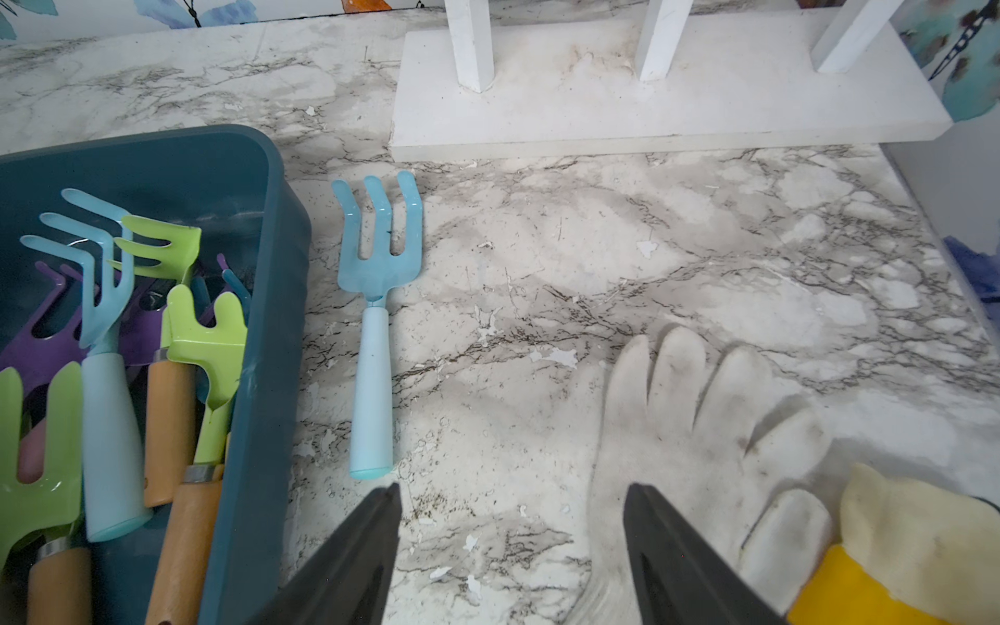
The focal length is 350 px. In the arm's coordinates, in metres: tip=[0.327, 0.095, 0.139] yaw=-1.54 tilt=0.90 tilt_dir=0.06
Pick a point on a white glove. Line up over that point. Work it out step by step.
White glove: at (704, 422)
Spot straight below the gripper: (511, 496)
Offset right in the image ≈ 0.121 m
Offset up in the image ≈ 0.040 m
Image right, in the arm's axes = (cos(yaw), sin(yaw)) = (cos(-1.54), sin(-1.54)) = (0.031, -1.000)
Image up, in the arm's axes = (-sin(yaw), cos(yaw)) = (1.000, 0.031)
Move = offset right × image right + offset up × image up = 0.121 × (0.031, -1.000) + 0.040 × (1.000, 0.031) = (0.044, -0.120) m
New position = tip + move = (0.327, 0.095) + (0.044, -0.120) = (0.371, -0.025) m
Length of the move = √(0.044² + (-0.120)²) = 0.128 m
Lined up before the move (within 0.02 m)? 0.128 ≥ 0.02, so no
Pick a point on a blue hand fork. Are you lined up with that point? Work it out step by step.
Blue hand fork: at (375, 303)
Spot straight below the gripper: (511, 496)
Offset right in the image ≈ -0.095 m
Offset up in the image ≈ 0.113 m
Image right, in the arm's axes = (cos(yaw), sin(yaw)) = (cos(-1.54), sin(-1.54)) = (0.031, -1.000)
Image up, in the arm's axes = (-sin(yaw), cos(yaw)) = (1.000, 0.031)
Move = offset right × image right + offset up × image up = -0.095 × (0.031, -1.000) + 0.113 × (1.000, 0.031) = (0.110, 0.099) m
New position = tip + move = (0.327, 0.095) + (0.110, 0.099) = (0.437, 0.194) m
Length of the move = √(0.110² + 0.099²) = 0.148 m
Lined up (within 0.02 m)? 0.148 ≥ 0.02, so no
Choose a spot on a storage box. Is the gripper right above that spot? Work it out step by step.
Storage box: at (163, 146)
Spot straight below the gripper: (511, 496)
Offset right in the image ≈ -0.239 m
Offset up in the image ≈ 0.201 m
Image right, in the arm's axes = (cos(yaw), sin(yaw)) = (cos(-1.54), sin(-1.54)) = (0.031, -1.000)
Image up, in the arm's axes = (-sin(yaw), cos(yaw)) = (1.000, 0.031)
Move = offset right × image right + offset up × image up = -0.239 × (0.031, -1.000) + 0.201 × (1.000, 0.031) = (0.194, 0.245) m
New position = tip + move = (0.327, 0.095) + (0.194, 0.245) = (0.521, 0.340) m
Length of the move = √(0.194² + 0.245²) = 0.313 m
Lined up (within 0.02 m)? 0.313 ≥ 0.02, so no
